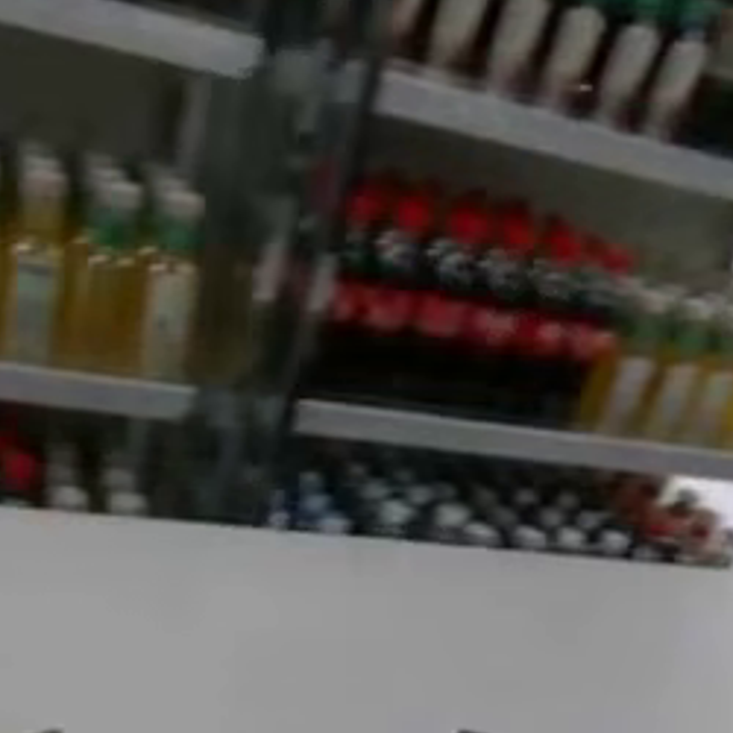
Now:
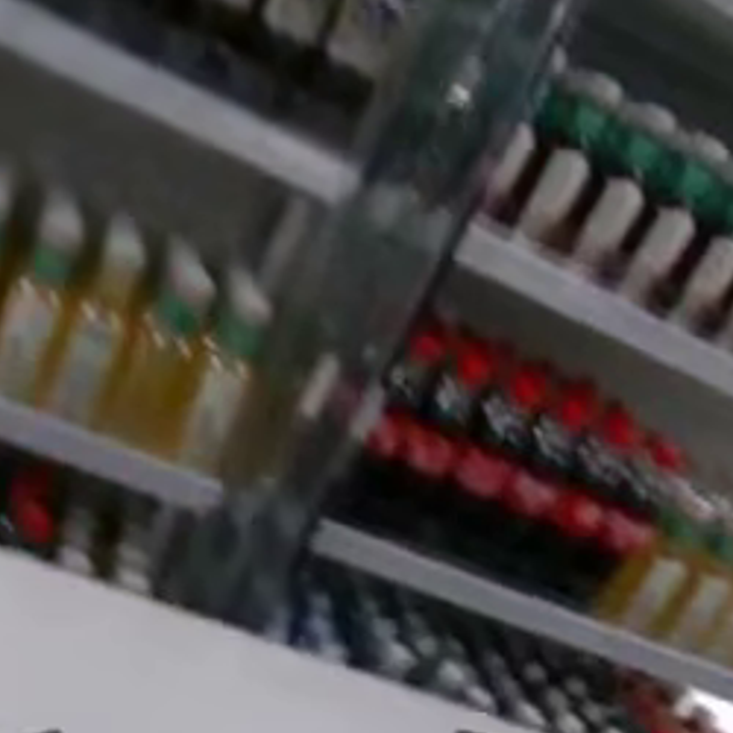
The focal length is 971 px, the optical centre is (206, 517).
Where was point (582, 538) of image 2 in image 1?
[547, 357]
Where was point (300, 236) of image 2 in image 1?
[208, 119]
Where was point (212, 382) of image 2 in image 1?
[160, 289]
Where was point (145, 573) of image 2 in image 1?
[136, 491]
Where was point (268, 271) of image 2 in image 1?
[185, 163]
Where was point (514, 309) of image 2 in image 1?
[434, 144]
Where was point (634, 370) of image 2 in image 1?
[562, 178]
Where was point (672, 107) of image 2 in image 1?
out of view
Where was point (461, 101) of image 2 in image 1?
out of view
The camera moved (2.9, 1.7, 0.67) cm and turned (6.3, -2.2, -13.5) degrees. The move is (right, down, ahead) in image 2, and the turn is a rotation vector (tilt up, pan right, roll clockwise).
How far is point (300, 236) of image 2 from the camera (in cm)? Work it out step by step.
In image 1: (208, 119)
Lens distortion: small
Corrected for the turn = (208, 119) rotated by (-6.3, 2.2, 13.5) degrees = (322, 252)
Disparity in x = 322 - 300 = 22 px
Pixels from centre = 322 - 206 = 116 px
Depth = (focal length * move right - pixels from centre * move ahead) / disparity = (971 * 2.9 - 116 * 0.67) / 22 = (2815.9 - 77.72) / 22 = 2738.18 / 22 = 124.5 cm
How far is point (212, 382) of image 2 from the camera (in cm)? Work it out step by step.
In image 1: (160, 289)
Lens distortion: small
Corrected for the turn = (160, 289) rotated by (-6.3, 2.2, 13.5) degrees = (239, 398)
Disparity in x = 239 - 212 = 27 px
Pixels from centre = 239 - 206 = 33 px
Depth = (focal length * move right - pixels from centre * move ahead) / disparity = (971 * 2.9 - 33 * 0.67) / 27 = (2815.9 - 22.11) / 27 = 2793.79 / 27 = 103.5 cm
